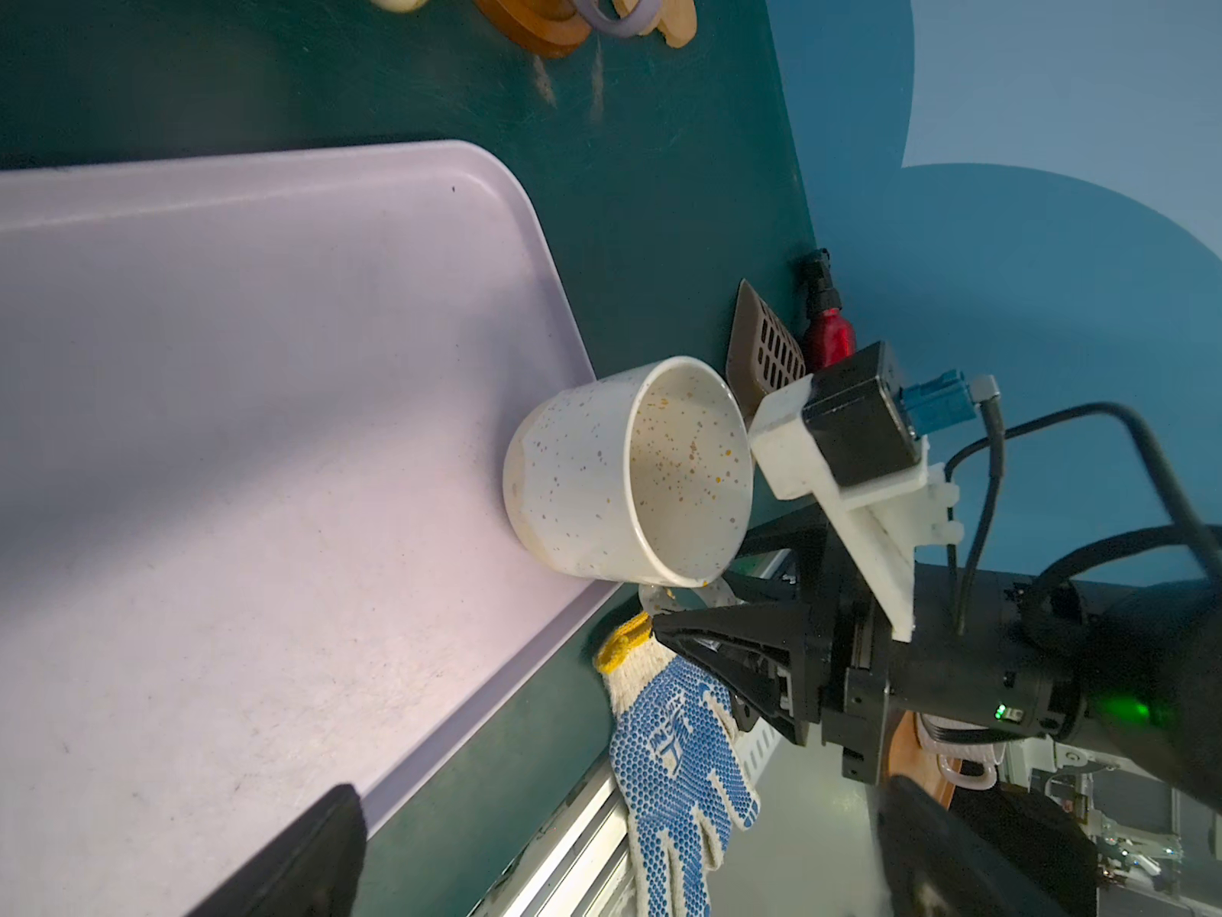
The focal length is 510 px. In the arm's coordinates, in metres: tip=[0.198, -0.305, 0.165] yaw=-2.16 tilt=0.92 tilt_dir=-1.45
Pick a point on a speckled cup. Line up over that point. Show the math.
Speckled cup: at (595, 468)
Going straight down, the gripper lands at: (340, 670)
Offset right in the picture ≈ 0.064 m
Offset up in the picture ≈ 0.072 m
Picture right, in the arm's axes = (cos(yaw), sin(yaw)) = (cos(-2.16), sin(-2.16)) = (-0.556, -0.831)
Picture up, in the arm's axes = (-sin(yaw), cos(yaw)) = (0.831, -0.556)
Move = offset right × picture right + offset up × picture up = 0.064 × (-0.556, -0.831) + 0.072 × (0.831, -0.556) = (0.024, -0.093) m
Target = tip + move = (0.198, -0.305) + (0.024, -0.093) = (0.222, -0.398) m
Length of the move = √(0.024² + (-0.093)²) = 0.096 m
Lined up already (within 0.02 m)? 0.096 ≥ 0.02, so no
